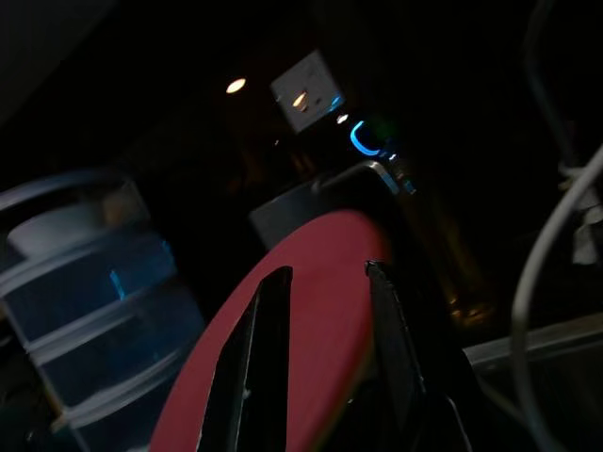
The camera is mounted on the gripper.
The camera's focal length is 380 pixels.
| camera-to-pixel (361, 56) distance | 48.8 centimeters. |
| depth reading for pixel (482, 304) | 45.6 centimeters. |
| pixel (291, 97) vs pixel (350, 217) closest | Pixel (350, 217). |
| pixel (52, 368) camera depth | 50.2 centimeters. |
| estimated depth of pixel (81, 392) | 51.1 centimeters. |
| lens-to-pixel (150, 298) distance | 57.4 centimeters. |
